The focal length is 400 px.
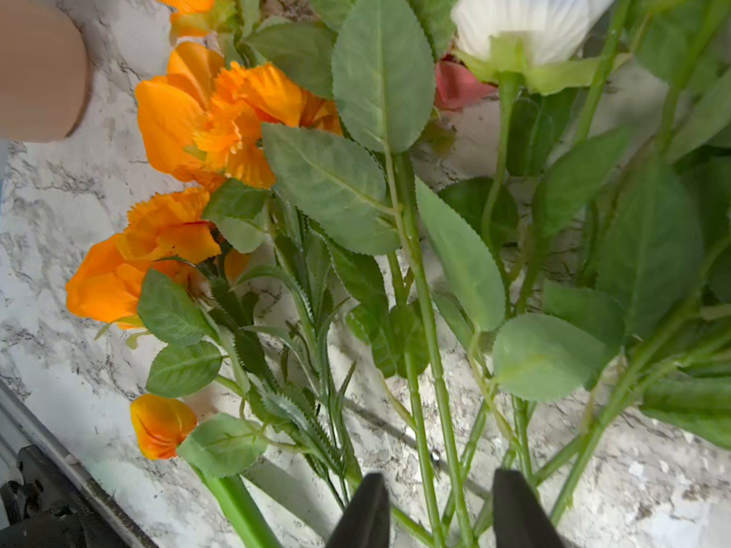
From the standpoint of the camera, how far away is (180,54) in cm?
24.2

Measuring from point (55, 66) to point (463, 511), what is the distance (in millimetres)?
424

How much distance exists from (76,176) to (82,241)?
5.5 cm

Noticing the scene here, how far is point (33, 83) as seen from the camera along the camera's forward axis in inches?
13.95

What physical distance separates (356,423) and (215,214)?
0.137 metres

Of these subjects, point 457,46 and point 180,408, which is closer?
point 457,46

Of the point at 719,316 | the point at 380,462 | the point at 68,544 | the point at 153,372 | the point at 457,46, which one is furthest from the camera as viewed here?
the point at 68,544

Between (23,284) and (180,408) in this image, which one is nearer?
(180,408)

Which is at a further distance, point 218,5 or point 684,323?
point 218,5

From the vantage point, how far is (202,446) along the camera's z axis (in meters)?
0.246

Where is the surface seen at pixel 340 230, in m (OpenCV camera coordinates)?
(-0.008, -0.016, 0.158)

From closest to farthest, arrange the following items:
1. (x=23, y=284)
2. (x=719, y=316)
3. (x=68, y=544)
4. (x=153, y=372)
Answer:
(x=719, y=316)
(x=153, y=372)
(x=68, y=544)
(x=23, y=284)

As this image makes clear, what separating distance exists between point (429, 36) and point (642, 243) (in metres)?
0.109

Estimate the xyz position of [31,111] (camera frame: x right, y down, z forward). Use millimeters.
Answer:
(-259, -120, 367)

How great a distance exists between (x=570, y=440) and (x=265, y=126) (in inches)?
7.02

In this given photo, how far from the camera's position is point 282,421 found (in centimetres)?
22.8

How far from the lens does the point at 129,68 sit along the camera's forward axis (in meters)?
0.355

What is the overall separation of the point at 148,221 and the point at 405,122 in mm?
172

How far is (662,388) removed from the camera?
0.469 feet

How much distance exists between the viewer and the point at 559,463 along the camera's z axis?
16.2cm

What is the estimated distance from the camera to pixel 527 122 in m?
0.157

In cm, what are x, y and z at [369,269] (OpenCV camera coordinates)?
(0.4, -0.2, 18.3)

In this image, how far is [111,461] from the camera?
0.387 meters
